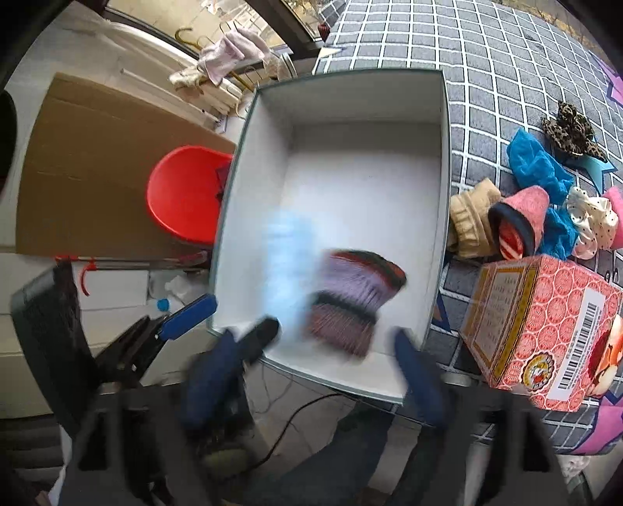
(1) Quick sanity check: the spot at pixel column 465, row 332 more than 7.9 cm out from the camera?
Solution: yes
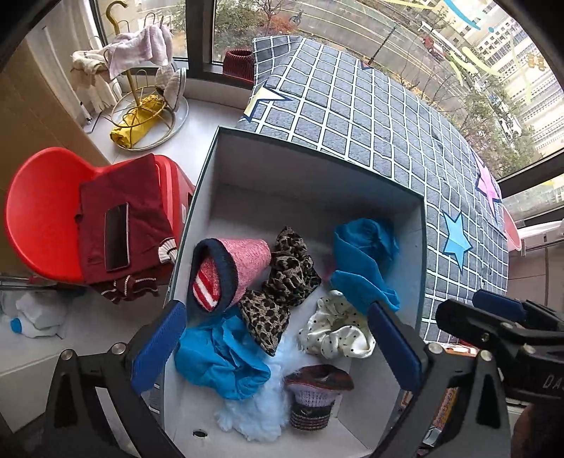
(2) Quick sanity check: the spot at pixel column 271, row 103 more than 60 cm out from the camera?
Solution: no
